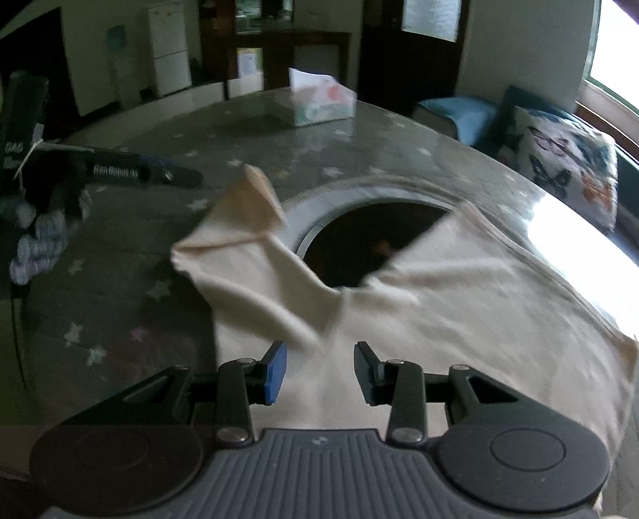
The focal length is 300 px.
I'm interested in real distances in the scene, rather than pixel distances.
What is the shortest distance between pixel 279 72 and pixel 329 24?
82.5cm

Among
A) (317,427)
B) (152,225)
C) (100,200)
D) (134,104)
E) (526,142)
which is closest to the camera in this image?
(317,427)

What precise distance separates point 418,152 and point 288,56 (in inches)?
108.37

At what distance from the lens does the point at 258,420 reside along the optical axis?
17.0cm

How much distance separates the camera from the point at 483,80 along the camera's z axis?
1.343m

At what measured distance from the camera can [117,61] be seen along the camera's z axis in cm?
248.2

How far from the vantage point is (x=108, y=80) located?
264.4 cm

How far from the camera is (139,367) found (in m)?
0.186

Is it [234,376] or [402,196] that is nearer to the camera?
[234,376]

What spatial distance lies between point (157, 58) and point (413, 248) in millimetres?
4366

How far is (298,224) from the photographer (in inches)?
11.71

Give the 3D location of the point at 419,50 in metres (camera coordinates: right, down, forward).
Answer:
(0.727, -1.661, 1.603)

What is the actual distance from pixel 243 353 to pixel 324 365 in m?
0.057

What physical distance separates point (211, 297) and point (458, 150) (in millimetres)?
457

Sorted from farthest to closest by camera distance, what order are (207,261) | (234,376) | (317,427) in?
(207,261) > (317,427) > (234,376)

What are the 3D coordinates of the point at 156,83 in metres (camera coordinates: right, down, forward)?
(-2.215, -2.659, 2.956)

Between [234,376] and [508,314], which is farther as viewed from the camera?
[508,314]

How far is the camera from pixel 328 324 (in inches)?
8.36

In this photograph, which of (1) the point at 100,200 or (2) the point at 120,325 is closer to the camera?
(2) the point at 120,325

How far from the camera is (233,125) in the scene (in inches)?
18.68

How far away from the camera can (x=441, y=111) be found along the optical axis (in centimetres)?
102.5

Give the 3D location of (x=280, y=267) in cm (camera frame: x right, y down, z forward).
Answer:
(-3.3, -0.9, 25.5)

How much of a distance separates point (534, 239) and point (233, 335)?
354 millimetres
